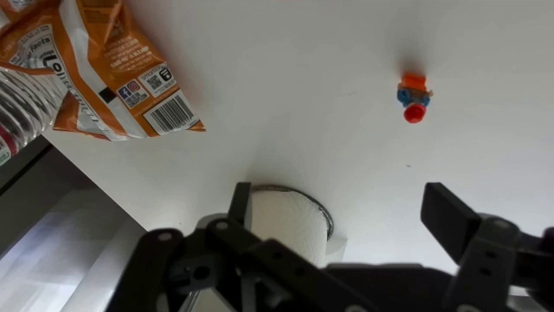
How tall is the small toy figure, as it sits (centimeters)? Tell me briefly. Its top is 4.2 centimetres up.
